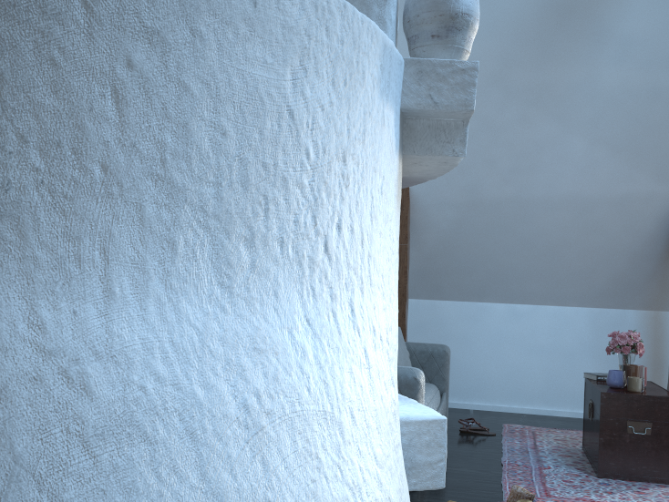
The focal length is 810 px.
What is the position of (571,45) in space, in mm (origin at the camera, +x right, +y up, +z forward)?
(1631, 1421, 5671)

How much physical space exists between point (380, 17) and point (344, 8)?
43 cm

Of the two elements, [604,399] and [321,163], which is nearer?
[321,163]

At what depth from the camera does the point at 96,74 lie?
1216 millimetres

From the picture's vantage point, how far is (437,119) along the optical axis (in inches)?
84.9

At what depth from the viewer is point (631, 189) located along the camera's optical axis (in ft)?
20.6

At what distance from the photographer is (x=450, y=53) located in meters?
2.11

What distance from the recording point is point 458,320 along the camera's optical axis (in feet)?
23.8

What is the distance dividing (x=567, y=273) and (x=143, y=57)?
605 centimetres

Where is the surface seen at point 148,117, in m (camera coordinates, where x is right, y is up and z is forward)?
(-0.29, 0.21, 1.27)

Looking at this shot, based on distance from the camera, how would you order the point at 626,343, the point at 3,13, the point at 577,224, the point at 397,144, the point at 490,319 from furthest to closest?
the point at 490,319 > the point at 577,224 > the point at 626,343 > the point at 397,144 > the point at 3,13

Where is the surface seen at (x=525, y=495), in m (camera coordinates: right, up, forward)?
(0.58, -0.75, 2.49)

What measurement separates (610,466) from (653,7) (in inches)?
117

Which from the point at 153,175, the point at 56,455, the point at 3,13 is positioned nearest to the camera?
the point at 56,455

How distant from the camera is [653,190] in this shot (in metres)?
6.24

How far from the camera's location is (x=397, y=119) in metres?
2.02

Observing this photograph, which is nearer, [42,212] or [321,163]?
[42,212]

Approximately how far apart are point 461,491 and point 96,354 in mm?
3351

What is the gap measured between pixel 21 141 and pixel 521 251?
6.00m

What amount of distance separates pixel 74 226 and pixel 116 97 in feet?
0.69

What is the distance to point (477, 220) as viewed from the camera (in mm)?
6699

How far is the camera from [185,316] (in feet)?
4.15

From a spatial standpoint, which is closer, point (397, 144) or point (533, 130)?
point (397, 144)
